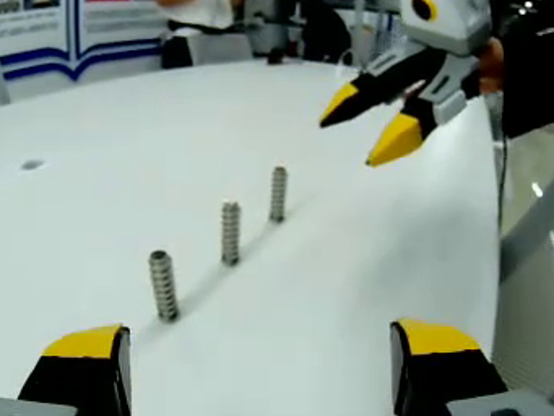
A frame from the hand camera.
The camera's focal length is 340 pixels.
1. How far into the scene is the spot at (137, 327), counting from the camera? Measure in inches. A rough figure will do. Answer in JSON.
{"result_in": 9}
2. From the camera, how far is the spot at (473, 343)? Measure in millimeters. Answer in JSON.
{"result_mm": 88}
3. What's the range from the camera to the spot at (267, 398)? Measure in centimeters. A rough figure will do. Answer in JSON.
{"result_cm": 19}
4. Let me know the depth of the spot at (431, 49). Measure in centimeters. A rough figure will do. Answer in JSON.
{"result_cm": 27}
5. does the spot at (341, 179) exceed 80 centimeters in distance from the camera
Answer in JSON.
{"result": false}
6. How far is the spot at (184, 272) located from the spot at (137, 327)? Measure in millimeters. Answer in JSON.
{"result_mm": 69}
